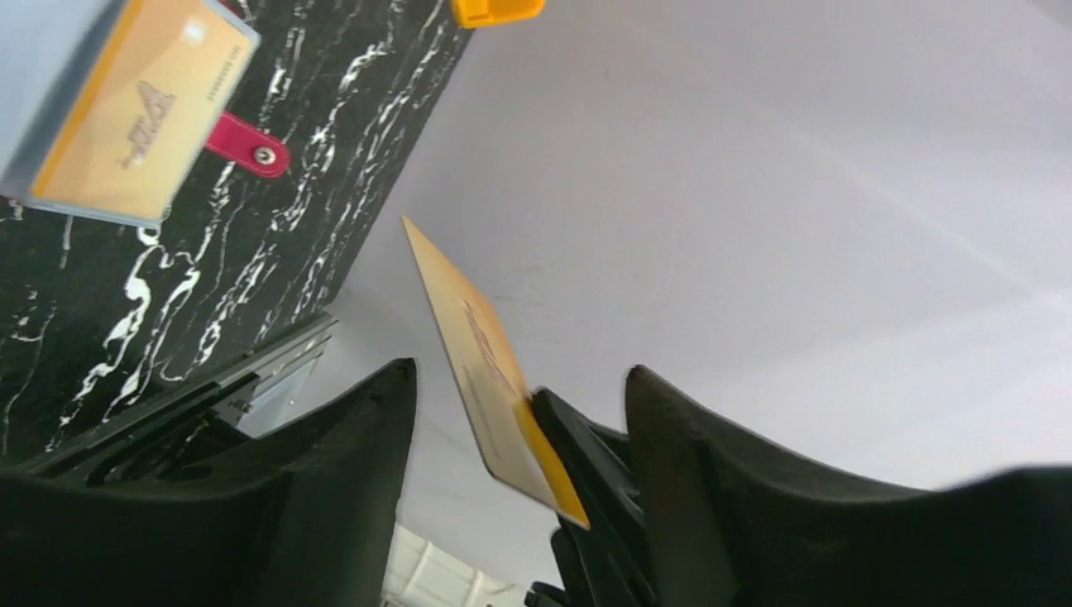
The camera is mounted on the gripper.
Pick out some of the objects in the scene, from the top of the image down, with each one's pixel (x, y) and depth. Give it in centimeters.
yellow card box: [166, 72]; 19.6 cm
red strap: [263, 154]; 29.1 cm

